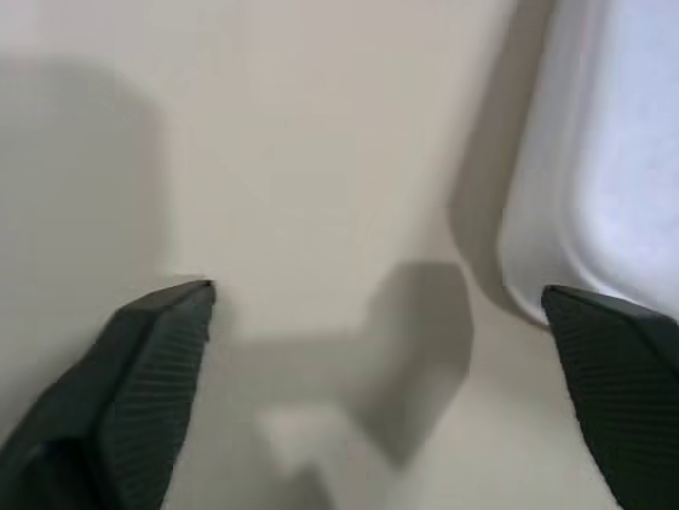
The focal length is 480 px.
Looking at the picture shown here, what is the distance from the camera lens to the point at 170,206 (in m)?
0.11

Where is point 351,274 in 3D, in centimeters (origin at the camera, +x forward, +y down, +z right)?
(11.7, 0.5, 0.3)

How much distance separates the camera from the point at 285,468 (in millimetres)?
100

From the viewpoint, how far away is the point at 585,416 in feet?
0.27

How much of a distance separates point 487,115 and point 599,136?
0.133 feet

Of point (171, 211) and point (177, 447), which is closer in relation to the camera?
point (177, 447)

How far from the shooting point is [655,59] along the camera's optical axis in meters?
0.12

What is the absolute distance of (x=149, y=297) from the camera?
86 mm

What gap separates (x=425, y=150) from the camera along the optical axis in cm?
13.3

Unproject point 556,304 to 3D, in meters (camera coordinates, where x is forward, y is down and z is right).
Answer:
(0.092, 0.010, 0.042)

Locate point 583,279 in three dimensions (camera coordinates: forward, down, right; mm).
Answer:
(99, 5, 51)

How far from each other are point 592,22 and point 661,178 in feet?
0.15

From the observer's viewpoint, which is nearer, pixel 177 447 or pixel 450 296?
pixel 177 447

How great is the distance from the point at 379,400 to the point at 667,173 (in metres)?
0.09

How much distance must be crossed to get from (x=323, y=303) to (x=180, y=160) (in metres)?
0.05

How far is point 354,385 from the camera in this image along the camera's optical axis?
4.32 inches

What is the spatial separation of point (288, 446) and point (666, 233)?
0.10 metres

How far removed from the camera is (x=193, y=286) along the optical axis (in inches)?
3.67

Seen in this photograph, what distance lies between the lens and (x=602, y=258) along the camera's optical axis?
9.7 centimetres
